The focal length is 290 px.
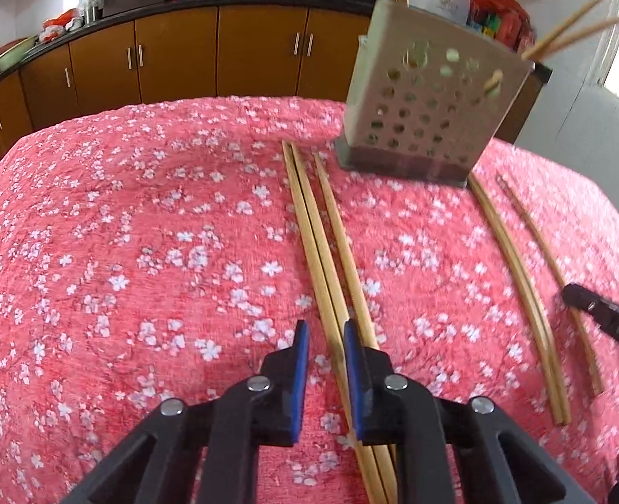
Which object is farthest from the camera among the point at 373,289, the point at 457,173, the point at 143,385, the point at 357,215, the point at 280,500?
the point at 457,173

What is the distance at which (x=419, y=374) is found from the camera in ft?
0.414

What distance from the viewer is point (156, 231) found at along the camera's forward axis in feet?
0.535

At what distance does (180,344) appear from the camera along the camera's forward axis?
0.123 metres

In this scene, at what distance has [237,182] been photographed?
0.660 ft

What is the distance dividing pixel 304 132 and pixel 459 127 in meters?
0.143

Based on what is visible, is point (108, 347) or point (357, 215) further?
point (357, 215)

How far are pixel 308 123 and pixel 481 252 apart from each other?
0.204 metres

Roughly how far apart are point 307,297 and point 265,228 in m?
0.053

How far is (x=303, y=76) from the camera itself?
1129 millimetres

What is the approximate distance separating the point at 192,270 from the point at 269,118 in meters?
0.193

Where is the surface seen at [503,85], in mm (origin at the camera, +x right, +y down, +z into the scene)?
(147, -130, 153)

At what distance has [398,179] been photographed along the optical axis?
232 millimetres

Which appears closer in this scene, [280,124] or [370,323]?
[370,323]

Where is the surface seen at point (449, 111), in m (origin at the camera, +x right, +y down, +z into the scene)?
(0.106, -0.109, 0.182)

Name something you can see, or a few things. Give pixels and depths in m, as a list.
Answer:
- pink flowered tablecloth [142, 234]: 0.160 m
- pale perforated utensil holder [420, 110]: 0.182 m
- single chopstick [540, 245]: 0.210 m

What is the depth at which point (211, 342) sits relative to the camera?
0.126 metres

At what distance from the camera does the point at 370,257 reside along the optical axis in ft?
0.560
